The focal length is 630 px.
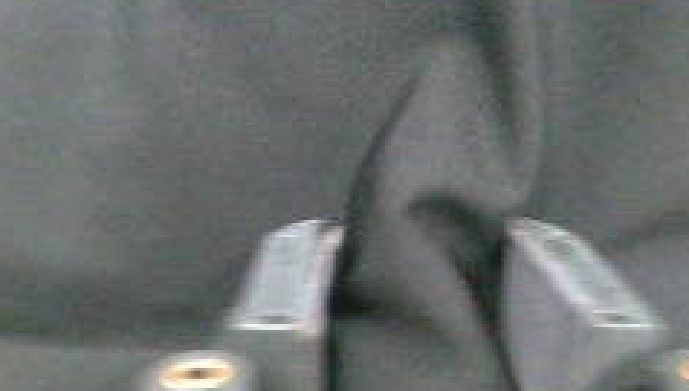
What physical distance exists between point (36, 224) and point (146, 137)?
2.3 centimetres

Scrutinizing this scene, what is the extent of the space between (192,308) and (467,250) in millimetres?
46

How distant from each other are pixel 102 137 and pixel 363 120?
0.046m

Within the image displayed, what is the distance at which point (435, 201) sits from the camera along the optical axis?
0.324 ft

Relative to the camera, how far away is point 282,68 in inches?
4.46

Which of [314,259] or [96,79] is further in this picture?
[96,79]

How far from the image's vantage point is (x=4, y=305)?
0.100 m

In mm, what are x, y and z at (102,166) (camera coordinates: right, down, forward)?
(-42, -5, 109)

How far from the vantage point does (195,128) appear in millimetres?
111

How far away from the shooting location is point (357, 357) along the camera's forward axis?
0.303 ft

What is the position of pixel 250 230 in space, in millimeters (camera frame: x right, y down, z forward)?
(-16, 6, 107)

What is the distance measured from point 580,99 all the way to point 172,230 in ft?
0.248

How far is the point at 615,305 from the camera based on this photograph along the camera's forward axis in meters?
0.075

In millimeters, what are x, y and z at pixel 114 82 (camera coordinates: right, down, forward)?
(-42, -21, 117)

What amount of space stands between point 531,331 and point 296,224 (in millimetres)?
42

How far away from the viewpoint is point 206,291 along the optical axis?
0.338 ft

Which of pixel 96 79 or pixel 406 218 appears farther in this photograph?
pixel 96 79

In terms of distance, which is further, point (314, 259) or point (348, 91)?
point (348, 91)

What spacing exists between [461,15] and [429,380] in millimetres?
65

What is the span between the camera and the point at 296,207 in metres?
0.108

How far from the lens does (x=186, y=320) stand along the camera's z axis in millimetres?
101
